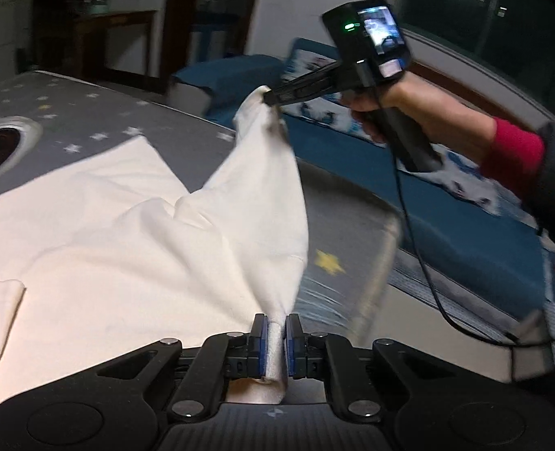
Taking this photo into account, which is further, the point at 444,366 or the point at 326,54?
the point at 326,54

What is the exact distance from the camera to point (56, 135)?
35.6 cm

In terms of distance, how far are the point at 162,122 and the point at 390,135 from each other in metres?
0.33

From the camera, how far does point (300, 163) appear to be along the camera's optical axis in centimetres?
39.6

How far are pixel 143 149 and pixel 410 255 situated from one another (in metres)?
1.06

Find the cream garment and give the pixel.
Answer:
(112, 222)

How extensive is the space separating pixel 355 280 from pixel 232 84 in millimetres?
1216

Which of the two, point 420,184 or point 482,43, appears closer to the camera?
point 420,184

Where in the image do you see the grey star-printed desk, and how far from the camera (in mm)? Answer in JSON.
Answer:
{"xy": [340, 222], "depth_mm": 315}

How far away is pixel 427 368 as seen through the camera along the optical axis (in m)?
0.07

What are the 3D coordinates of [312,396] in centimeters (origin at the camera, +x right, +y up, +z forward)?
(2.3, -10.8, 16.9)

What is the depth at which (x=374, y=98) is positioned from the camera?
254 millimetres

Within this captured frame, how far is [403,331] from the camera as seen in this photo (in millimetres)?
1010

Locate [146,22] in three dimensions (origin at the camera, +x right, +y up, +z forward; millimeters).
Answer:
(-1053, 1678, 1884)

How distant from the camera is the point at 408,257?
3.672ft

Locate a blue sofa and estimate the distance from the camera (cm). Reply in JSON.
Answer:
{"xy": [458, 222], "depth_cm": 104.7}

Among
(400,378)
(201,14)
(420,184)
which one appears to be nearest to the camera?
(400,378)

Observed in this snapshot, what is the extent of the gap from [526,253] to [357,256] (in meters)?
1.27

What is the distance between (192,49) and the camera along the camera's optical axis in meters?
2.56

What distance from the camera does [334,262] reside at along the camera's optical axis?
0.27 m
